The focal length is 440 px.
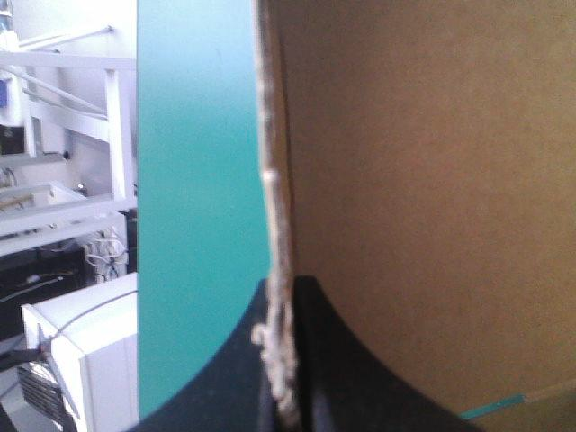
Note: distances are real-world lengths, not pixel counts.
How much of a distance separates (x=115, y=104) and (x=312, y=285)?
82.19 inches

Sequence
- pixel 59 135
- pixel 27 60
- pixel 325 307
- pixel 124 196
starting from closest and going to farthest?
1. pixel 325 307
2. pixel 27 60
3. pixel 124 196
4. pixel 59 135

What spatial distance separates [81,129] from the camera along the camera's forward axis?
2.37m

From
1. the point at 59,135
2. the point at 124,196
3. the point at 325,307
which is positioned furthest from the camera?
the point at 59,135

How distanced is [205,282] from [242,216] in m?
0.10

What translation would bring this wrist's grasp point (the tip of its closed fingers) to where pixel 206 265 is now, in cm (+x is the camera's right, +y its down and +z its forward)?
(-8.1, 4.2, 33.6)

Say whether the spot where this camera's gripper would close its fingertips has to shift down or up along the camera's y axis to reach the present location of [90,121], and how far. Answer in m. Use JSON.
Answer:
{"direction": "up", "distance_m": 0.402}

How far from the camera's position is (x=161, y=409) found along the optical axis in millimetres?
64

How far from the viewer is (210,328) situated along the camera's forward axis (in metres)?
0.47

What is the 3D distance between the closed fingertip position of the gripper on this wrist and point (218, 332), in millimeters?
361

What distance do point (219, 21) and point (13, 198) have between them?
303.0 cm

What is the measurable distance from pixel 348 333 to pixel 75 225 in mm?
2211

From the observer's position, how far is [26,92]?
2461 mm

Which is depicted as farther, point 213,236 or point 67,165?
point 67,165

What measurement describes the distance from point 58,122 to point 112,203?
2.624ft

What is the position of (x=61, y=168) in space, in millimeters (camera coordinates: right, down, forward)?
(-1412, -160, 2846)

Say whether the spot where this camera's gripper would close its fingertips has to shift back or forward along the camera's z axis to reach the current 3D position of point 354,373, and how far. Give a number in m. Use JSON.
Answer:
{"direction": "back", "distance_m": 0.047}

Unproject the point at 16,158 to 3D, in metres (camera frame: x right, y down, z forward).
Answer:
(-1.657, -0.217, 2.784)

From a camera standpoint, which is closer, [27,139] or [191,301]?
[191,301]

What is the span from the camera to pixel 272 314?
0.311ft

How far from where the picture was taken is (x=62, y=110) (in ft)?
8.12

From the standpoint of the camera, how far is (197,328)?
479mm

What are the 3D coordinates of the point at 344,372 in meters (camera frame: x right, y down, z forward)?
(0.010, 0.029, 0.074)

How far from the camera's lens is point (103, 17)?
2024 millimetres

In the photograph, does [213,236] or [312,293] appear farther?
[213,236]

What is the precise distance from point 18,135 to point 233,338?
3.16 m

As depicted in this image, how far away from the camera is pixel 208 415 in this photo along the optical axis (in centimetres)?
6.2
